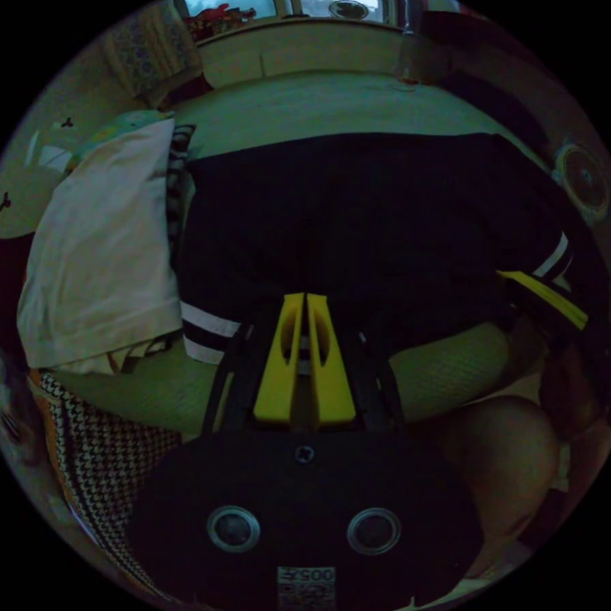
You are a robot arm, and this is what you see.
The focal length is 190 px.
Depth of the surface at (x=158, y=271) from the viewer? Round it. approx. 20 cm
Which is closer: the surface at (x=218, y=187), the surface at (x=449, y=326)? the surface at (x=449, y=326)
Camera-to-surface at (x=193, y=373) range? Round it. approx. 22 cm
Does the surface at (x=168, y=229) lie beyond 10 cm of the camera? yes
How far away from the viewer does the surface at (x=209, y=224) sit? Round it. approx. 22 cm
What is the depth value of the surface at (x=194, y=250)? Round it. approx. 22 cm
